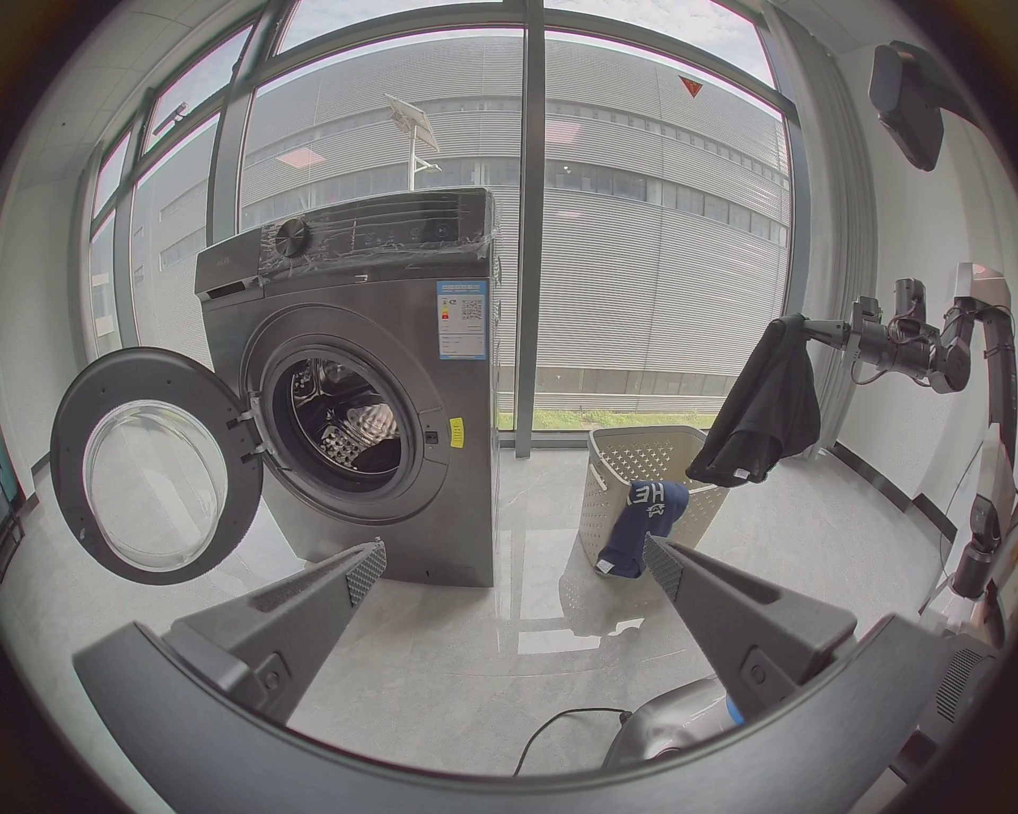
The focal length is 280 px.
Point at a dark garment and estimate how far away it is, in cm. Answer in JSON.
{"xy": [655, 504], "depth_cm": 49.1}
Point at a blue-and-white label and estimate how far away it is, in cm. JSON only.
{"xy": [461, 298], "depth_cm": 35.0}
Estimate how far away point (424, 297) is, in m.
0.35
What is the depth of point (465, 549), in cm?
55.6
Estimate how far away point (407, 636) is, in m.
0.50
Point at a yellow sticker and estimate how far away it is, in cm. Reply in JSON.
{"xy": [454, 422], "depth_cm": 42.5}
